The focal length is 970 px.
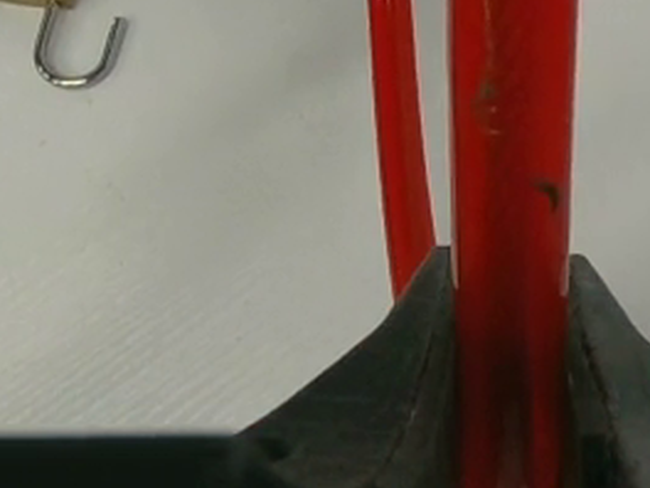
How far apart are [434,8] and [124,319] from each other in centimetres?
16.7

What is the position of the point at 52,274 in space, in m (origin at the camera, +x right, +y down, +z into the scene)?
(-0.096, 0.010, 0.376)

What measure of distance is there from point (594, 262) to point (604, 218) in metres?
0.018

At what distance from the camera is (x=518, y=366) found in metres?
0.107

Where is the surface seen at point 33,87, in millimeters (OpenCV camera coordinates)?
(-111, -62, 399)

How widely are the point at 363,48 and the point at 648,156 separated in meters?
0.123

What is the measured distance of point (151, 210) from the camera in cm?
38.0

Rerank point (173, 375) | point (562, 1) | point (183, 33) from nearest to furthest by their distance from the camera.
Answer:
point (562, 1) < point (173, 375) < point (183, 33)

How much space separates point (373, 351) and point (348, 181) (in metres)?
0.273

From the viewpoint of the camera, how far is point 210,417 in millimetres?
355

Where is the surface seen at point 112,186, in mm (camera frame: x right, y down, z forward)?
(-78, -23, 384)

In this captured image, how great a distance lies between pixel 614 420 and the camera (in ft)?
0.270

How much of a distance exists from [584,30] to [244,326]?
0.590 feet

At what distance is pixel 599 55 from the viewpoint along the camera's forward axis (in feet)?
1.252

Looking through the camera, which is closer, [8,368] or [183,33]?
[8,368]

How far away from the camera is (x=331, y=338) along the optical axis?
0.359 metres

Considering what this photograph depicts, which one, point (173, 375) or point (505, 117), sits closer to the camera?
point (505, 117)

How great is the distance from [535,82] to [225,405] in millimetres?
279

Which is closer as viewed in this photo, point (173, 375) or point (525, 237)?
point (525, 237)

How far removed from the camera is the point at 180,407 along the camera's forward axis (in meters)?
0.358

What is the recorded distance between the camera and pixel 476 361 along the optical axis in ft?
0.353

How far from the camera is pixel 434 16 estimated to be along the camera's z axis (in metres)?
0.383

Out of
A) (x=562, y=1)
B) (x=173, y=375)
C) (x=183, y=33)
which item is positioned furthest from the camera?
(x=183, y=33)
